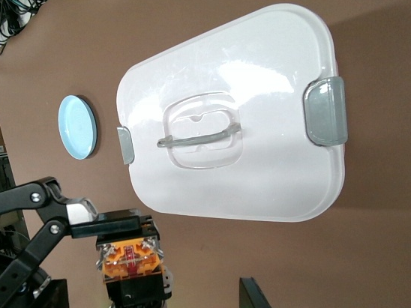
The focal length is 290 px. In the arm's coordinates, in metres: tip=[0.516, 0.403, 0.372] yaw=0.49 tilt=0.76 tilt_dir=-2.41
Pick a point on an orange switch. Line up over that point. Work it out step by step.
Orange switch: pixel (128, 266)
Spot straight below the gripper: (153, 283)
Offset right in the picture: about -0.006 m
Offset up in the picture: about 0.014 m
Picture right, in the arm's axes = (cos(yaw), sin(yaw)) = (cos(0.49), sin(0.49)) = (0.882, 0.471)
Picture up, in the arm's axes = (-sin(yaw), cos(yaw)) = (-0.471, 0.882)
Move = offset right * picture right + offset up * picture up = -0.006 * (0.882, 0.471) + 0.014 * (-0.471, 0.882) = (-0.012, 0.010) m
Target = tip + move = (0.516, 0.403) + (-0.012, 0.010) = (0.504, 0.413) m
Distance to move = sqrt((-0.012)^2 + 0.010^2) = 0.016 m
Lined up before the move (within 0.02 m)? 0.016 < 0.02, so yes
